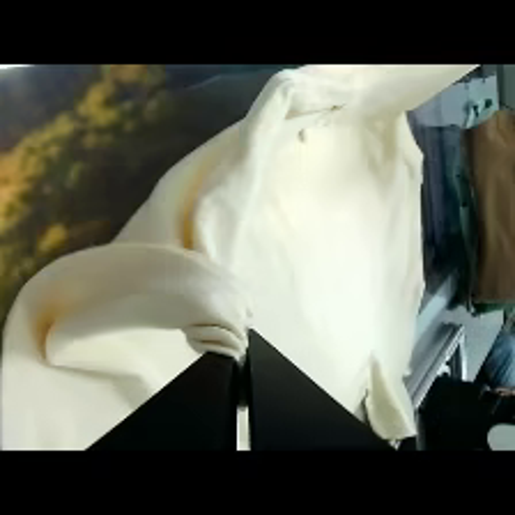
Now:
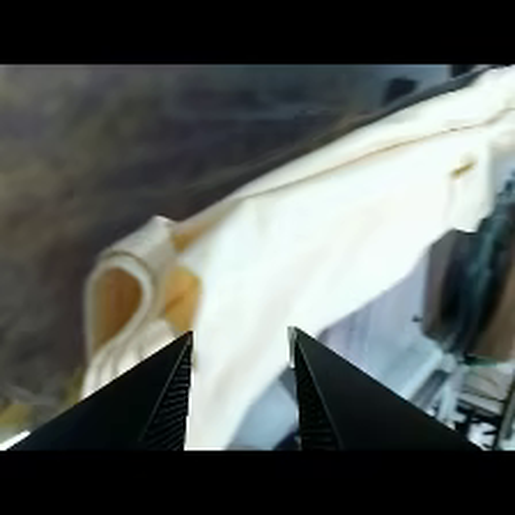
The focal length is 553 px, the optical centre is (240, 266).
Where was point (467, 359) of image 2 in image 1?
[478, 308]
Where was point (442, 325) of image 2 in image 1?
[430, 276]
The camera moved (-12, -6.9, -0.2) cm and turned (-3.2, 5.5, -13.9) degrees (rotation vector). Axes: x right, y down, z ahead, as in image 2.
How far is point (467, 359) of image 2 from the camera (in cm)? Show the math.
Same point in image 1: (478, 308)
Lens distortion: small
Corrected for the turn = (478, 308) rotated by (3.2, -5.5, 13.9) degrees = (404, 324)
Shift in x = 404 − 467 = -63 px
Pixels from centre = 404 − 240 = 164 px
Depth = (focal length × move right − pixels from centre × move ahead) / shift = (553 × (-12) − 164 × (-0.2)) / (-63) = (-6636 − (-32.8)) / (-63) = -6603.2 / (-63) = 104.8 cm
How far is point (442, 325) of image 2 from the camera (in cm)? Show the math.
Same point in image 1: (430, 276)
Lens distortion: small
Corrected for the turn = (430, 276) rotated by (3.2, -5.5, 13.9) degrees = (369, 283)
Shift in x = 369 − 442 = -73 px
Pixels from centre = 369 − 240 = 129 px
Depth = (focal length × move right − pixels from centre × move ahead) / shift = (553 × (-12) − 129 × (-0.2)) / (-73) = (-6636 − (-25.8)) / (-73) = -6610.2 / (-73) = 90.6 cm
